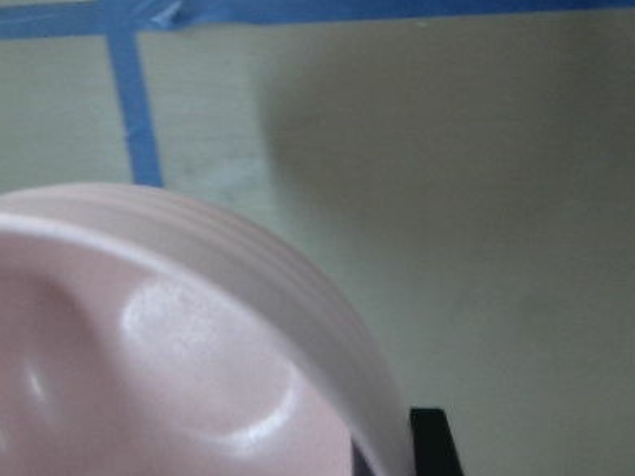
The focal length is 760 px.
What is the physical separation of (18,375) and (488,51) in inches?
5.41

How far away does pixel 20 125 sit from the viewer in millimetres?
240

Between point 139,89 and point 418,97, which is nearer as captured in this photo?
point 418,97

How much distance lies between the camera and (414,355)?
0.778 ft

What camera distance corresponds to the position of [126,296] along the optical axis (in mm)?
183

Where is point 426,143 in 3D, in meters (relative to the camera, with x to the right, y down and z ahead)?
(0.030, -0.026, 0.206)

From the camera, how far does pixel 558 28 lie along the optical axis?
0.184 m

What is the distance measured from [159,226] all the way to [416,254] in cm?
10.6

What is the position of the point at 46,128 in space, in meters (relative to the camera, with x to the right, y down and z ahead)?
(-0.085, -0.034, 0.238)

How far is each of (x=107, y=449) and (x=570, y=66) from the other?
0.485ft

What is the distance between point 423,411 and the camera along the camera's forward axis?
6.27 inches

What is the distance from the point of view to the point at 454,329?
0.751ft

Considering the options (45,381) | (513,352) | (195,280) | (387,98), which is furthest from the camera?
(513,352)

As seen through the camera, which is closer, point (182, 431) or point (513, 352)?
point (182, 431)

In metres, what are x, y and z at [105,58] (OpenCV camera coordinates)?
(-0.062, -0.053, 0.221)

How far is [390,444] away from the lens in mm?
130

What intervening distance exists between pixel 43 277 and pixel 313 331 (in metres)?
0.076

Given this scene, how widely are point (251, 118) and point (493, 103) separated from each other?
0.069m

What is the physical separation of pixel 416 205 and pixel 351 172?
2.1 centimetres

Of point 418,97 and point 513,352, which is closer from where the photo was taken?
point 418,97

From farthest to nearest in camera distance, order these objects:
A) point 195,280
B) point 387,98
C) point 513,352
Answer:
point 513,352
point 387,98
point 195,280

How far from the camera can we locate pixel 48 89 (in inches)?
9.11

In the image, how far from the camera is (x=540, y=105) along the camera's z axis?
0.634ft
